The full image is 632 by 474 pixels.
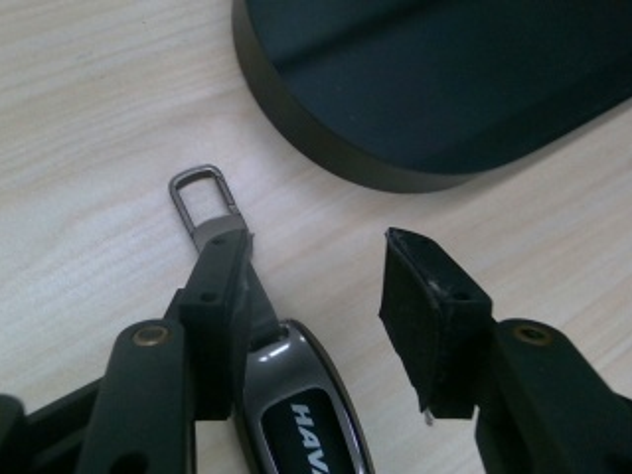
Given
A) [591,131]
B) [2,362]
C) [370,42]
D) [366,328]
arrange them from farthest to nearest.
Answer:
[591,131], [370,42], [366,328], [2,362]

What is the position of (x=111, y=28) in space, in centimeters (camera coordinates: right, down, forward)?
(-8.2, -8.4, 16.5)

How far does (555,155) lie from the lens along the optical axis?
0.217 m

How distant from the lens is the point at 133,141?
0.525 ft

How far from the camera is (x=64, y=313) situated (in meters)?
0.144

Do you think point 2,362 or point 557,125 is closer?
point 2,362

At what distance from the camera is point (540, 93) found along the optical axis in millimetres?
219

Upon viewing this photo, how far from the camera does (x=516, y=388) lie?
64mm

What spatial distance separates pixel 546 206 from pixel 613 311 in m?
0.057

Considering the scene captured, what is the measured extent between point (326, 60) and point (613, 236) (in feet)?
0.526

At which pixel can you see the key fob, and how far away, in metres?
(307,415), 0.146 metres

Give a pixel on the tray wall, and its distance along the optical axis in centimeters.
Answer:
[322,139], 16.0 centimeters

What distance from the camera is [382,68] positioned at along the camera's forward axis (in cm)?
19.6

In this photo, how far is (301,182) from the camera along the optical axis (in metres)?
0.177

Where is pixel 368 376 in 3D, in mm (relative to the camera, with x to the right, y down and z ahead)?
(20, 55, 172)

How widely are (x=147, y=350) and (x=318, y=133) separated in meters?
0.114

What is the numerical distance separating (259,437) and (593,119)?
0.676ft

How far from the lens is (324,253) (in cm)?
17.5

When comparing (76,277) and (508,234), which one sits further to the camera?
(508,234)
